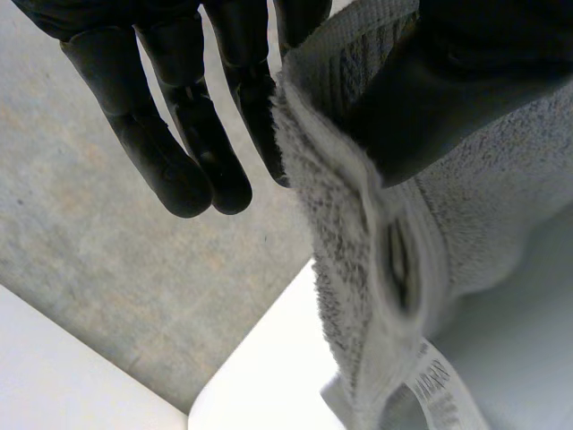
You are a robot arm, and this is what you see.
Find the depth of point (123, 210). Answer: 64.5 centimeters
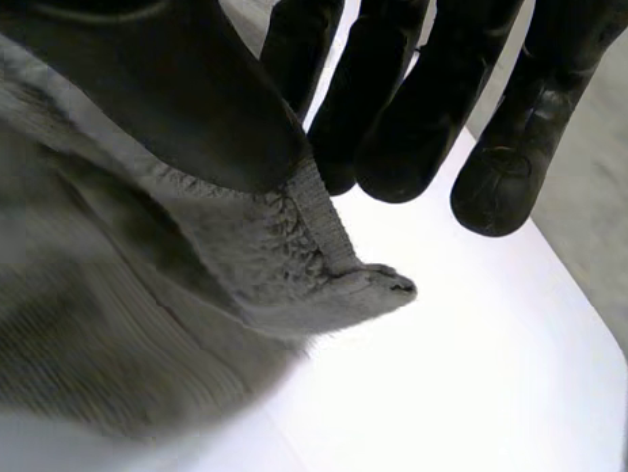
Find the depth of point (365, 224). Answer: 42.9 centimeters
